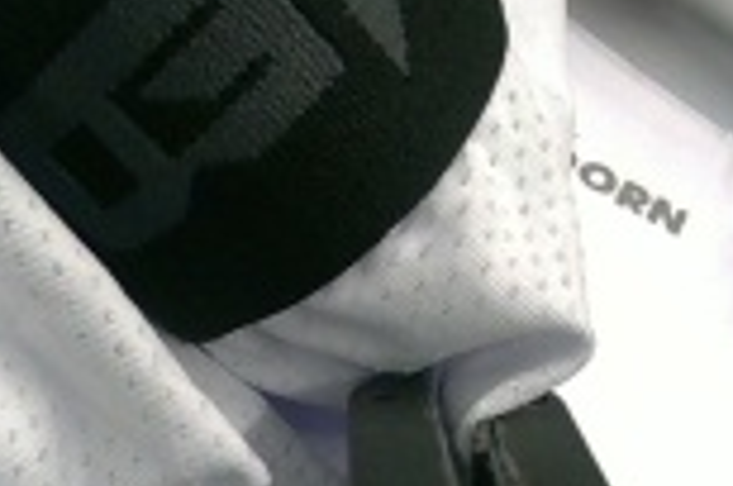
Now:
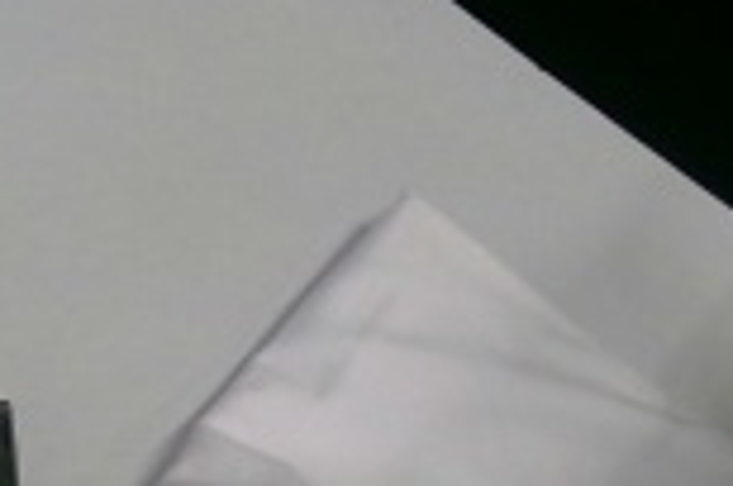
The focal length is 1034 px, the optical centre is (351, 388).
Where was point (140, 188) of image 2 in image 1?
out of view
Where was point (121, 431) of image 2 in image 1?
out of view
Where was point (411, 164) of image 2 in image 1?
out of view
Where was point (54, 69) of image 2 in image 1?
out of view
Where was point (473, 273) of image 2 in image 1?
out of view
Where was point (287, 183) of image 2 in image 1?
out of view
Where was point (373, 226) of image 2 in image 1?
out of view
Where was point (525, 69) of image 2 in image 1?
out of view
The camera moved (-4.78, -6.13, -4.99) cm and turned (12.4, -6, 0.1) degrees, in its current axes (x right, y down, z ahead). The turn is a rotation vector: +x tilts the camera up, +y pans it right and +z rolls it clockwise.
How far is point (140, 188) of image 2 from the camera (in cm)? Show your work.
Match in image 1: out of view, so can't triangulate
Depth by eye ~ 25.1 cm
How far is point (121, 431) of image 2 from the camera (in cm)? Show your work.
Match in image 1: out of view, so can't triangulate
Depth by eye ~ 19.5 cm
